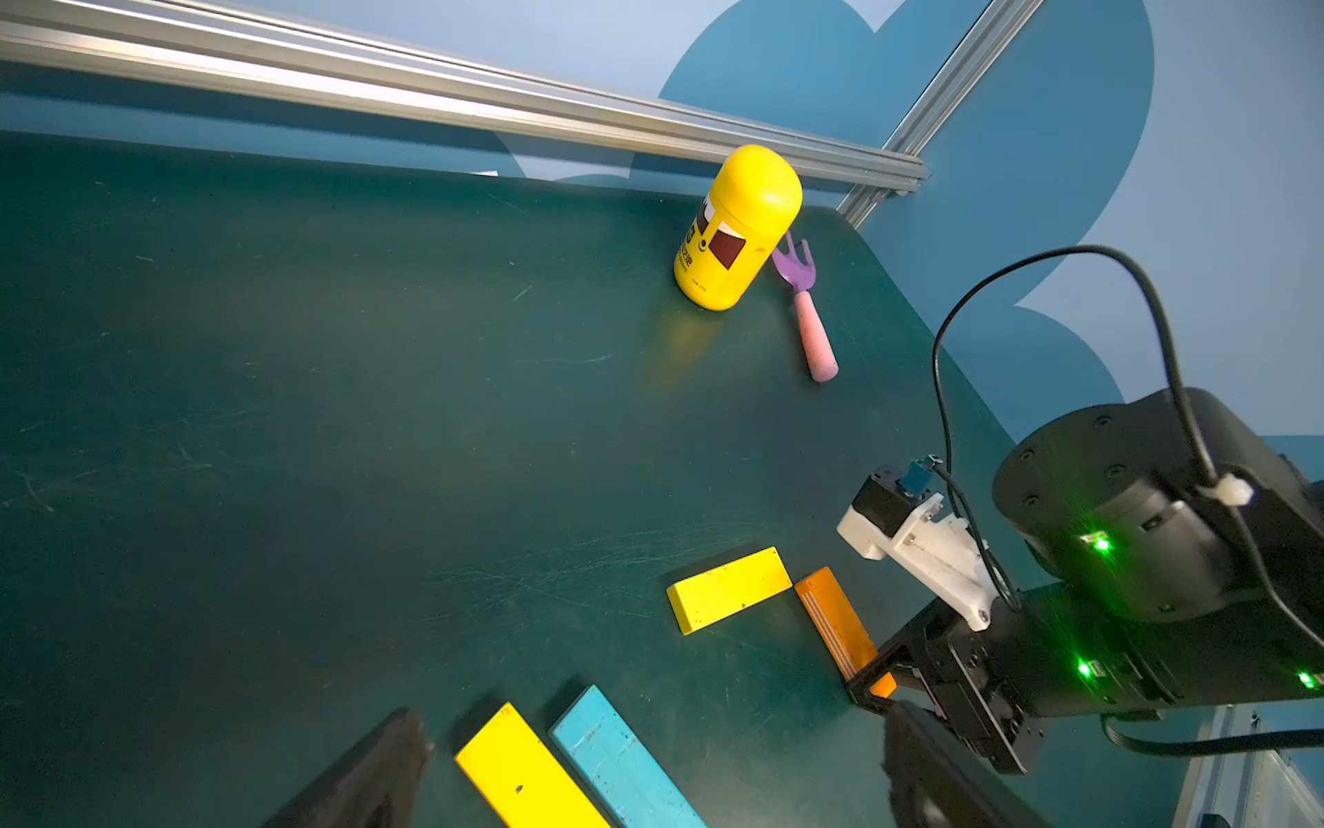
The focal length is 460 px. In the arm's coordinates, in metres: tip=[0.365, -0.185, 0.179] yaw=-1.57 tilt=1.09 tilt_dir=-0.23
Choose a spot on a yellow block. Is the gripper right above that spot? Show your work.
Yellow block: pixel (531, 791)
Spot straight below the gripper: (523, 735)
Gap right in the image: about 0.007 m
Gap up in the image: about -0.020 m
Image right, in the arm's axes = (cos(yaw), sin(yaw)) = (cos(-1.57), sin(-1.57)) = (0.001, -1.000)
Image up, in the arm's axes = (-sin(yaw), cos(yaw)) = (1.000, 0.001)
Move = gap right * image right + gap up * image up = 0.007 * (0.001, -1.000) + (-0.020) * (1.000, 0.001) = (-0.020, -0.007) m
New position = tip + move = (0.365, -0.185) + (-0.020, -0.007) = (0.345, -0.192) m
Distance to move = sqrt((-0.020)^2 + (-0.007)^2) = 0.021 m
Lined up (within 0.02 m)? 0.021 >= 0.02, so no
